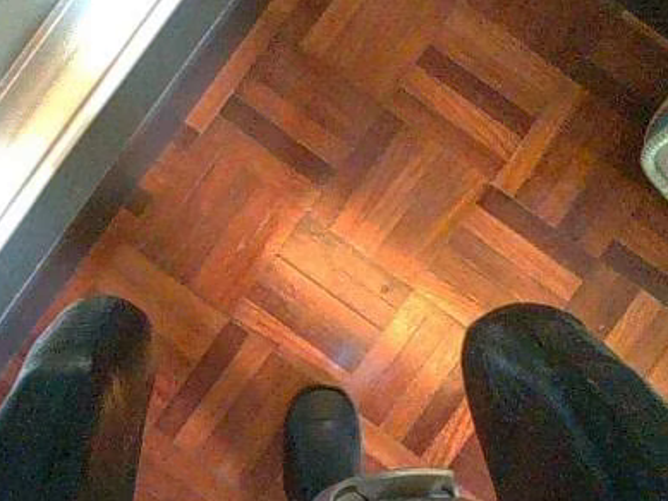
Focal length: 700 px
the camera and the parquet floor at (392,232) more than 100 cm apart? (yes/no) No
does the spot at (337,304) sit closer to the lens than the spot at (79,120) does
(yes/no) No
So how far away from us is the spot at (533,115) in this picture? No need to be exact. Approximately 70 cm
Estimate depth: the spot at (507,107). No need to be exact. Approximately 69 cm
